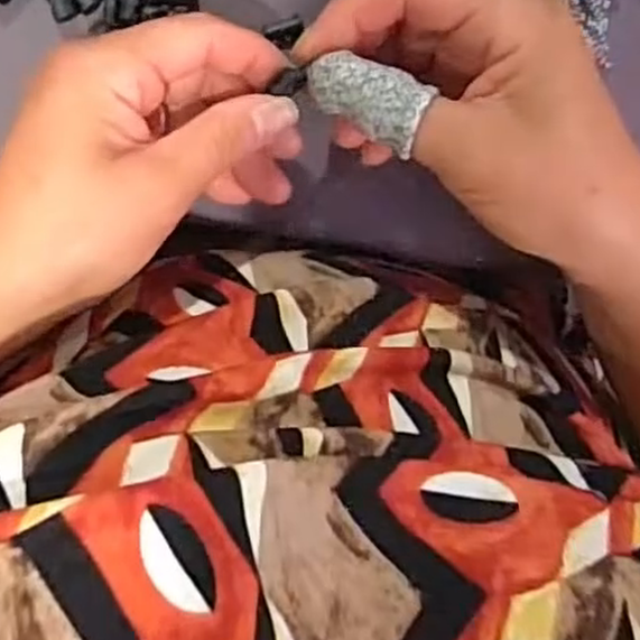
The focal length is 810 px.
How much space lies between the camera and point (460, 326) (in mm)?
301

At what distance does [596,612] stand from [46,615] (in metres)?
0.13

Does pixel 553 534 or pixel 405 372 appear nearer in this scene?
pixel 553 534

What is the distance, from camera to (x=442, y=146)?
0.25m

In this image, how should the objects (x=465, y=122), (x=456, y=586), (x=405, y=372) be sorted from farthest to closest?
(x=405, y=372), (x=465, y=122), (x=456, y=586)

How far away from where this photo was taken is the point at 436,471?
23.5 cm

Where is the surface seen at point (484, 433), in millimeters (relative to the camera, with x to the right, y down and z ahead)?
(53, 34, 281)

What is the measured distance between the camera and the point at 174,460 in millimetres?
213

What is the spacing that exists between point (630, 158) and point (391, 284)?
0.09 m

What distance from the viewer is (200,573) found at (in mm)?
199

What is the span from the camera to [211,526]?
202 mm

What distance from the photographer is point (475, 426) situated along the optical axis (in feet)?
0.92

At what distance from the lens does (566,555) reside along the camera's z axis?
8.95 inches

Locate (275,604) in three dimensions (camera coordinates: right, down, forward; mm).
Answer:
(-11, 62, 204)

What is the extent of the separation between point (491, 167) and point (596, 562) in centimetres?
11.0

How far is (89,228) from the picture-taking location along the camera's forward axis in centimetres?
24.1

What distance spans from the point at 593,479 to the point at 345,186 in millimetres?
142

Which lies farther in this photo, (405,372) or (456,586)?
(405,372)

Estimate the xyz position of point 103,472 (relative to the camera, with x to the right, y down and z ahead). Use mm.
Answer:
(-52, 34, 204)

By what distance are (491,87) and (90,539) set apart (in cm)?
17.0

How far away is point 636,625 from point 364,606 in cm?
6.4

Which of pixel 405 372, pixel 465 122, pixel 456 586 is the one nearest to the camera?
pixel 456 586

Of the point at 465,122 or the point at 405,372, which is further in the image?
the point at 405,372
